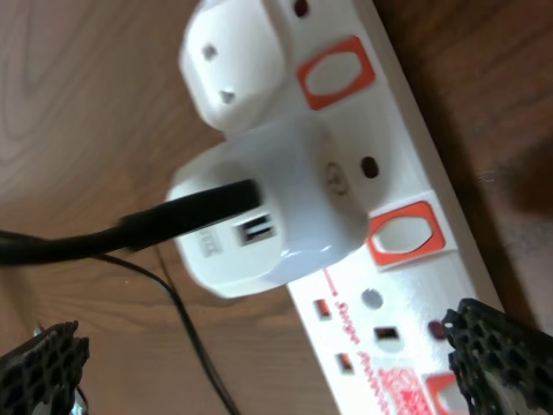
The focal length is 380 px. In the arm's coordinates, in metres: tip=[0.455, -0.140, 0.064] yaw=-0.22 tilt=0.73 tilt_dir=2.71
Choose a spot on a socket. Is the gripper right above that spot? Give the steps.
Socket: pixel (427, 301)
Where the gripper would land: (343, 277)
Offset right in the image ≈ 0.027 m
Offset up in the image ≈ 0.000 m
Image right, in the arm's axes = (cos(yaw), sin(yaw)) = (cos(-0.22), sin(-0.22)) = (0.976, -0.218)
Image up, in the arm's axes = (-sin(yaw), cos(yaw)) = (0.218, 0.976)
Move = offset right × image right + offset up × image up = 0.027 × (0.976, -0.218) + 0.000 × (0.218, 0.976) = (0.026, -0.006) m
Goal = tip + move = (0.455, -0.140) + (0.026, -0.006) = (0.481, -0.146) m
Length of the move = √(0.026² + (-0.006)²) = 0.027 m
Lined up (within 0.02 m)? 0.027 ≥ 0.02, so no
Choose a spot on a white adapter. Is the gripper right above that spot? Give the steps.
White adapter: pixel (255, 219)
Where the gripper would land: (343, 277)
Offset right in the image ≈ -0.012 m
Offset up in the image ≈ 0.027 m
Image right, in the arm's axes = (cos(yaw), sin(yaw)) = (cos(-0.22), sin(-0.22)) = (0.976, -0.218)
Image up, in the arm's axes = (-sin(yaw), cos(yaw)) = (0.218, 0.976)
Move = offset right × image right + offset up × image up = -0.012 × (0.976, -0.218) + 0.027 × (0.218, 0.976) = (-0.006, 0.029) m
Goal = tip + move = (0.455, -0.140) + (-0.006, 0.029) = (0.449, -0.111) m
Length of the move = √((-0.006)² + 0.029²) = 0.030 m
Lined up (within 0.02 m)? 0.030 ≥ 0.02, so no
